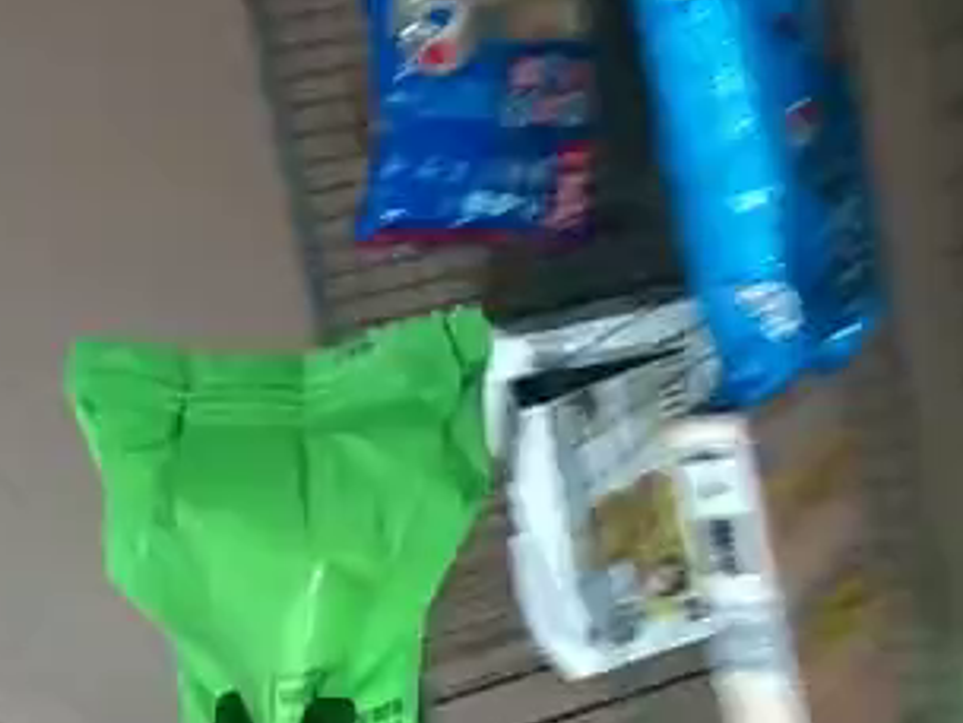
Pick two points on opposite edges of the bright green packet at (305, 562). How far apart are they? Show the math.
Real size ~ 4.4 cm
Edge pixels: (109, 562), (448, 562)
Size in pixels = 448 - 109 = 339 px
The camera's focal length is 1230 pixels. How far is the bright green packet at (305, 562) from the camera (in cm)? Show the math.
Distance from the camera = focal length * real size / size in pixels = 1230 * 4.4 / 339 = 16.0 cm
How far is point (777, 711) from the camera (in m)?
0.395
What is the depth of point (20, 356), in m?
0.538
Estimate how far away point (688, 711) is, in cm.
61.3
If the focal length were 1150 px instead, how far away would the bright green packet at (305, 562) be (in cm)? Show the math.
Distance from the camera = focal length * real size / size in pixels = 1150 * 4.4 / 339 = 14.9 cm
